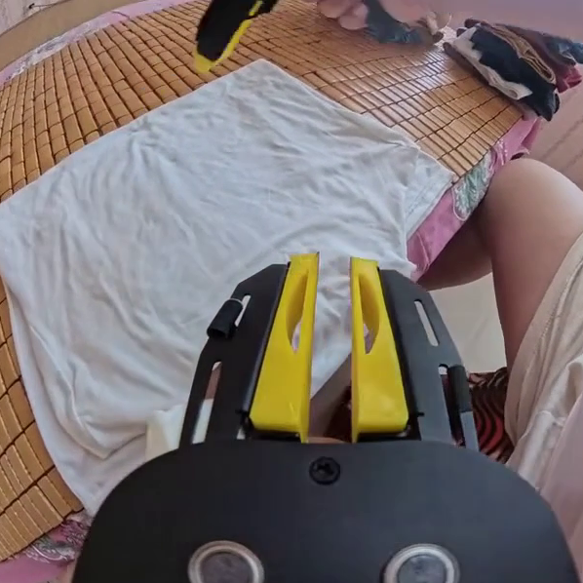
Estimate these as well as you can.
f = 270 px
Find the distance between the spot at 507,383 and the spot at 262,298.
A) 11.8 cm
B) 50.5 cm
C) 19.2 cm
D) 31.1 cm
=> D) 31.1 cm
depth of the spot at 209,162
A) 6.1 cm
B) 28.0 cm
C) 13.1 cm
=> B) 28.0 cm
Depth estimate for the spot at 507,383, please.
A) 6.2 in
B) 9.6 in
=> B) 9.6 in
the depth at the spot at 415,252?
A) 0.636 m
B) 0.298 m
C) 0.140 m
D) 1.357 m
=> B) 0.298 m
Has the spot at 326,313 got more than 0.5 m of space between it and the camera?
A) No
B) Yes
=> A) No
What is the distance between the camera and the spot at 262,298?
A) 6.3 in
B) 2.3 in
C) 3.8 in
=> C) 3.8 in
